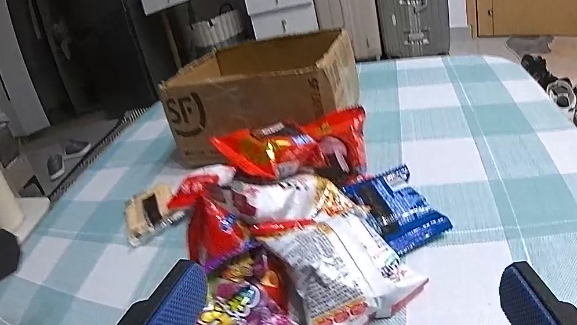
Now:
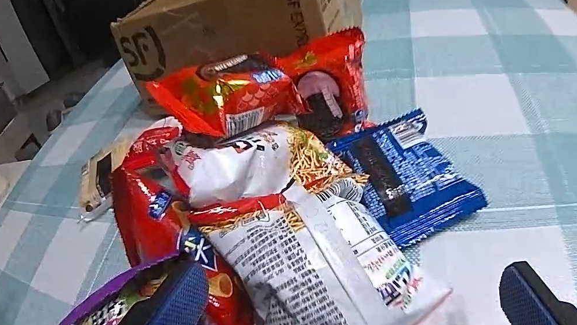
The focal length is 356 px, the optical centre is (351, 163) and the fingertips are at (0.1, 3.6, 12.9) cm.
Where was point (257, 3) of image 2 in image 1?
[286, 85]
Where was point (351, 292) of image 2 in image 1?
[363, 271]
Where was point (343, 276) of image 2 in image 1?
[358, 262]
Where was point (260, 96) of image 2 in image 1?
[296, 152]
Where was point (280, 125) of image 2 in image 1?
[308, 174]
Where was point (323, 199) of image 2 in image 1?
[344, 216]
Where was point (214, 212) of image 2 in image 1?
[269, 227]
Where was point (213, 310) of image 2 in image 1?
[268, 290]
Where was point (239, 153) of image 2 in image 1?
[285, 190]
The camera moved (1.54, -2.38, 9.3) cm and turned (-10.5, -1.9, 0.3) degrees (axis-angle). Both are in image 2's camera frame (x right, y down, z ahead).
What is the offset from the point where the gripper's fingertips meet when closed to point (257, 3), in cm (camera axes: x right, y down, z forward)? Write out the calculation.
In image 1: (286, 85)
Lens distortion: too large to triangulate
Estimated depth ≈ 24.0 cm
Right of the camera ≈ -7.0 cm
Down from the camera ≈ -11.9 cm
Offset = (right, down, depth) − fingertips = (-7.0, -11.9, 24.0) − (0.1, 3.6, 12.9) = (-7.1, -15.5, 11.1) cm
If I closed now, would that point be between the fingertips? no
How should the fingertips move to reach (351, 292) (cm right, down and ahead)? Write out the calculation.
In image 1: (363, 271)
Lens distortion: small
With the camera's turn undone = (363, 271) rotated by (10.5, 1.9, -0.3) degrees = (375, 203)
Disparity in y = 203 − 292 = -89 px
Pixels from centre = 203 − 163 = 40 px
Depth = (focal length × move down − pixels from centre × move ahead) ÷ disparity = (356 × (-2.38) − 40 × 9.3) ÷ (-89) = (-847.28 − 372) ÷ (-89) = -1219.28 ÷ (-89) = 13.7 cm
Right of the camera ≈ 0.0 cm
Down from the camera ≈ 5.2 cm
Offset = (right, down, depth) − fingertips = (0.0, 5.2, 13.7) − (0.1, 3.6, 12.9) = (-0.1, 1.6, 0.8) cm
If I closed now, would that point be between the fingertips? maybe
